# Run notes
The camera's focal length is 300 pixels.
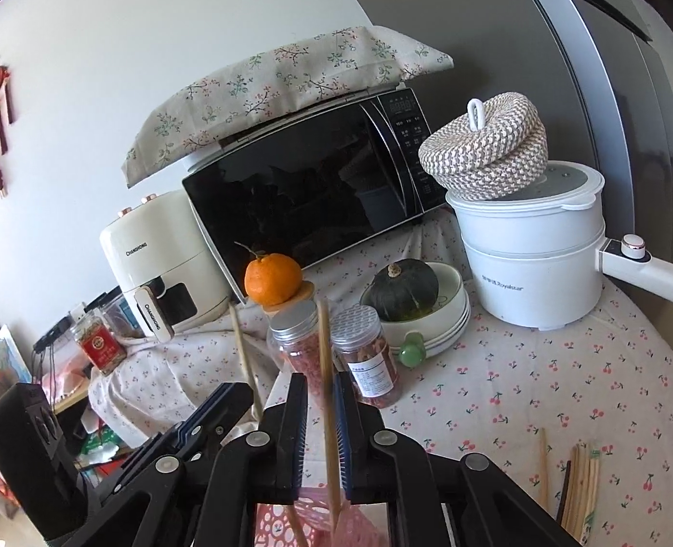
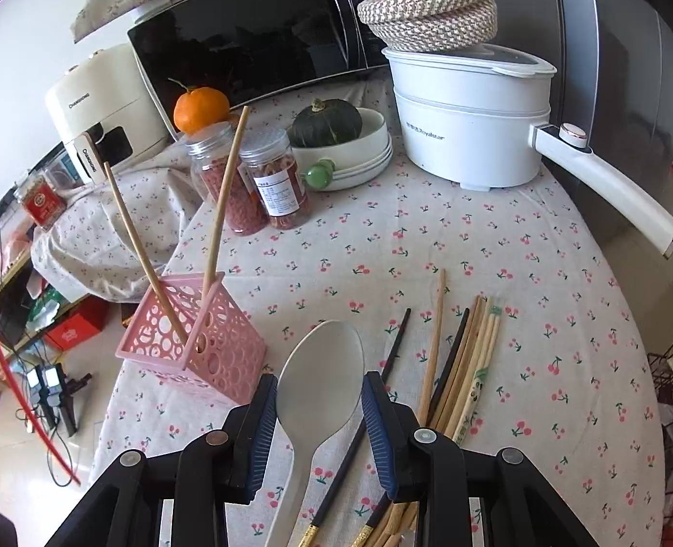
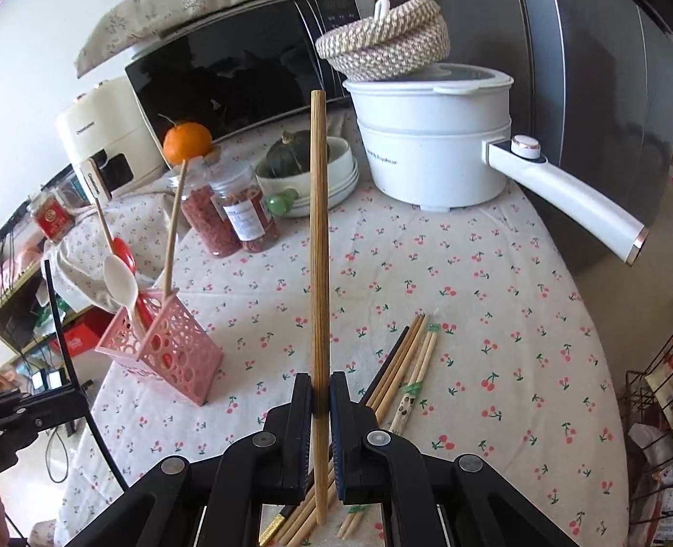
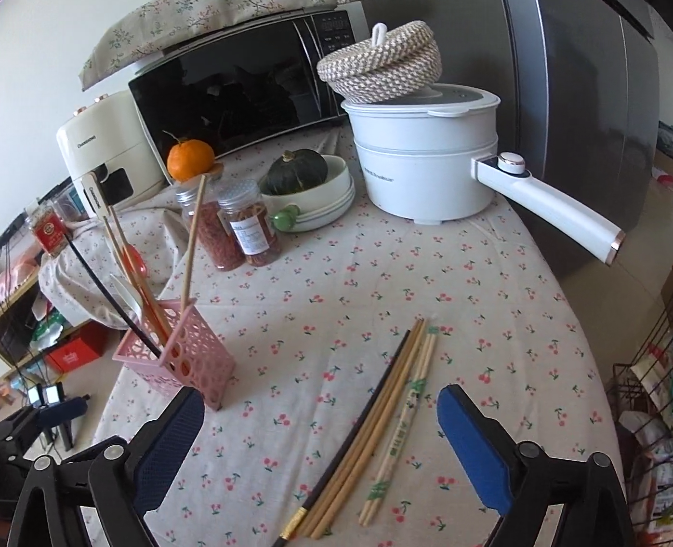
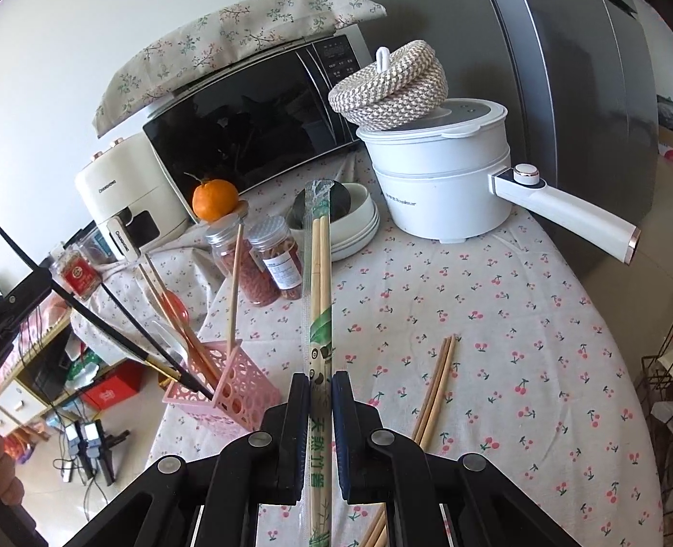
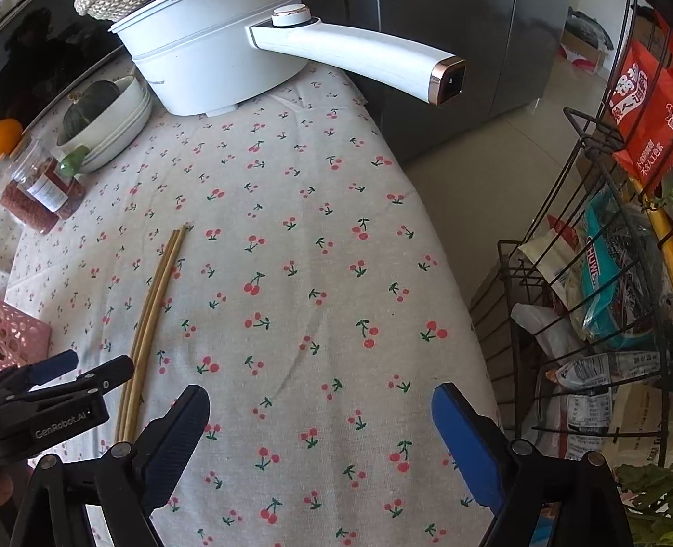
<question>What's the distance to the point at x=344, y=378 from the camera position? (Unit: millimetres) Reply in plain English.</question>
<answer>The depth is 168 mm.</answer>
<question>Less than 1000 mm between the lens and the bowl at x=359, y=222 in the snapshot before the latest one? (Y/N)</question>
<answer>Y</answer>
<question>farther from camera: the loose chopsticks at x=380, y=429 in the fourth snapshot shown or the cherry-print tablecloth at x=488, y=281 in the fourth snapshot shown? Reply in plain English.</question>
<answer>The cherry-print tablecloth is the more distant one.</answer>
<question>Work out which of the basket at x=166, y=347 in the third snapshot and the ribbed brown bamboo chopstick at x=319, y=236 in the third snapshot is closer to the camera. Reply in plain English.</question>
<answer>Looks like the ribbed brown bamboo chopstick.</answer>
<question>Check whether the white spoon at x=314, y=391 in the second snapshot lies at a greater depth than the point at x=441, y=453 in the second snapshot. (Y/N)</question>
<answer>Y</answer>
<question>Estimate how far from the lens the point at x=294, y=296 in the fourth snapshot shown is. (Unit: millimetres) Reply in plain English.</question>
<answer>372 mm or so.</answer>
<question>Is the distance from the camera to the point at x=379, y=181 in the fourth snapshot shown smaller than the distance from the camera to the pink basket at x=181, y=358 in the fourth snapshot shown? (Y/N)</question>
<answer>N</answer>
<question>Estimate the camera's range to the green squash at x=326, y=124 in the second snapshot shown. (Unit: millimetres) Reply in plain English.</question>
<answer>Estimated at 354 mm.</answer>
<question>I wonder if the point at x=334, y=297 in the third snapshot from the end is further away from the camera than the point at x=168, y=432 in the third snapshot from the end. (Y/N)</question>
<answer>Y</answer>
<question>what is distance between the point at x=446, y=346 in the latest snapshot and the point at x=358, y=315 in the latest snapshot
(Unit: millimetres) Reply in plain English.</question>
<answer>Somewhere around 59 mm.</answer>
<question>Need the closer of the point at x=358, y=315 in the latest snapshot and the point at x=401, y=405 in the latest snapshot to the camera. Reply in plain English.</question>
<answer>The point at x=401, y=405 in the latest snapshot is closer to the camera.</answer>
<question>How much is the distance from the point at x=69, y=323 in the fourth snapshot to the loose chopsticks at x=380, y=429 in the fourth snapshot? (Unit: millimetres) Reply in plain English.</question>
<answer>The distance is about 899 mm.</answer>
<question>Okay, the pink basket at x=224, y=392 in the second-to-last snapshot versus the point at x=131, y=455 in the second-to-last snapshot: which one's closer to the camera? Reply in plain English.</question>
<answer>The pink basket at x=224, y=392 in the second-to-last snapshot is the nearer one.</answer>
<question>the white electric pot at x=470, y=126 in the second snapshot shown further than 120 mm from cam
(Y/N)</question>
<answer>Y</answer>
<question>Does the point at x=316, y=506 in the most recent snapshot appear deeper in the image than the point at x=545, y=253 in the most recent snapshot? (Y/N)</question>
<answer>N</answer>
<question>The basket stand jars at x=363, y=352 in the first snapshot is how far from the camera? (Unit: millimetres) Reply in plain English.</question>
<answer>308 mm from the camera.</answer>
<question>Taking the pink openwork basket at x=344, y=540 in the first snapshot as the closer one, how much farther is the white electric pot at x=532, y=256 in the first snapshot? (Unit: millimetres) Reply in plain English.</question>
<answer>It's 148 mm deeper.</answer>
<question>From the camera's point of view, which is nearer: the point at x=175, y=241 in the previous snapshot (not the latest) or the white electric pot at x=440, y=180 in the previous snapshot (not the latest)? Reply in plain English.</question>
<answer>The closer one is the white electric pot at x=440, y=180 in the previous snapshot (not the latest).</answer>
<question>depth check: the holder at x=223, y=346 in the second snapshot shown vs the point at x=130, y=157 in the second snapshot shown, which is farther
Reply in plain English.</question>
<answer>The more distant is the point at x=130, y=157 in the second snapshot shown.</answer>
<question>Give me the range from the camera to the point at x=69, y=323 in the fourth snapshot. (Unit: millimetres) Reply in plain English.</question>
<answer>Somewhere near 597 mm.</answer>
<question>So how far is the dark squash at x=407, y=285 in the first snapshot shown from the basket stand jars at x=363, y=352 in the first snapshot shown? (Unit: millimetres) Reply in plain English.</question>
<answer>Roughly 115 mm.</answer>
